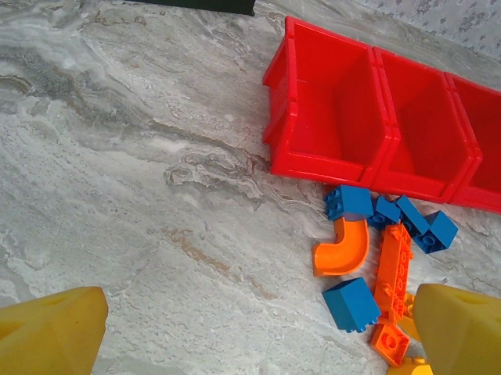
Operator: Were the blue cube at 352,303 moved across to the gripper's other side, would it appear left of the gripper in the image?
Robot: Yes.
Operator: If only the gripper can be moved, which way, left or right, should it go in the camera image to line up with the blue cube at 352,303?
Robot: Right.
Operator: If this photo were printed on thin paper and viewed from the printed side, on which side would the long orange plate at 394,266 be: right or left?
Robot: Right.
